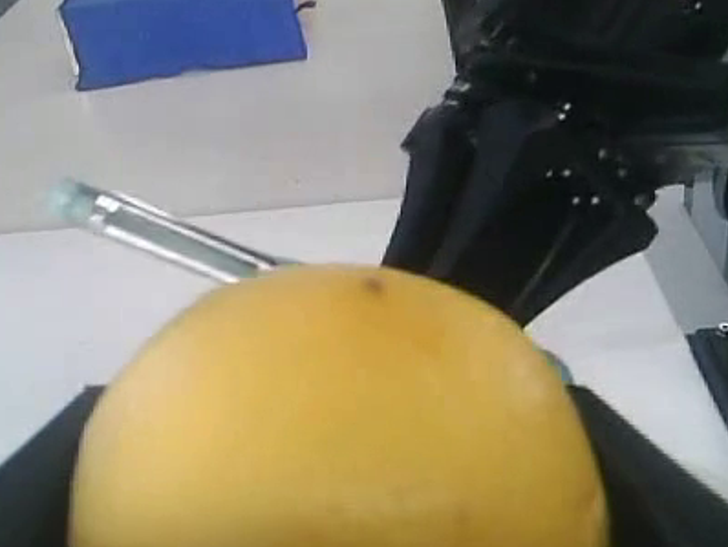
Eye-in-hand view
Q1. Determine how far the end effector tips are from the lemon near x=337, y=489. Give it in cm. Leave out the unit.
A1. 4.2

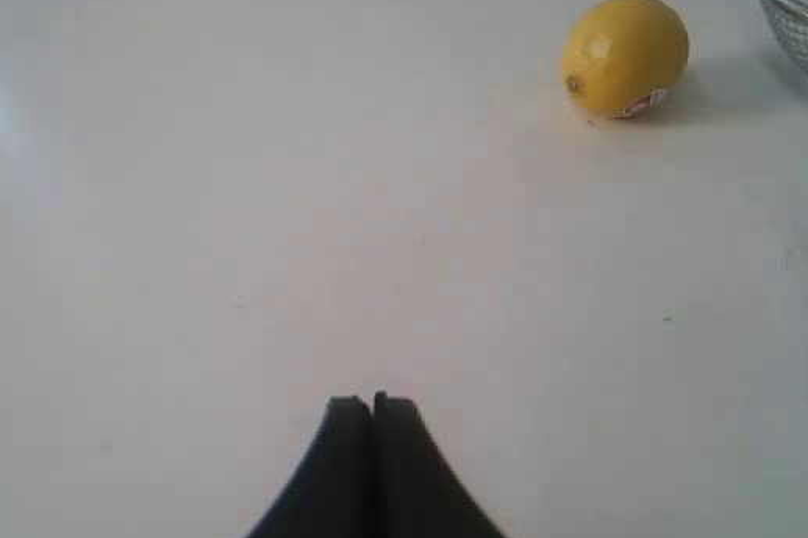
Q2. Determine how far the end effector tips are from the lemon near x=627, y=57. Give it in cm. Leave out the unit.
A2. 29.7

